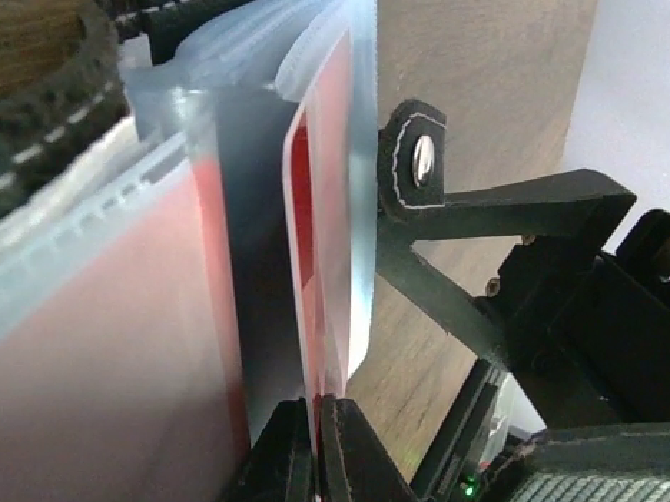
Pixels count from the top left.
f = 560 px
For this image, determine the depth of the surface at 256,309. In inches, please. 3.2 inches
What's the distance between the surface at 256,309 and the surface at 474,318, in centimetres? 9.9 centimetres
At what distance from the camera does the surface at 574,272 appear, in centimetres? 16.6 centimetres
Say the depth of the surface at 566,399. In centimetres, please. 16.4 centimetres
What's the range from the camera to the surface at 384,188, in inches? 4.0 inches
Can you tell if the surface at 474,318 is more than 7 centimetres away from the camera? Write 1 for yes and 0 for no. 1
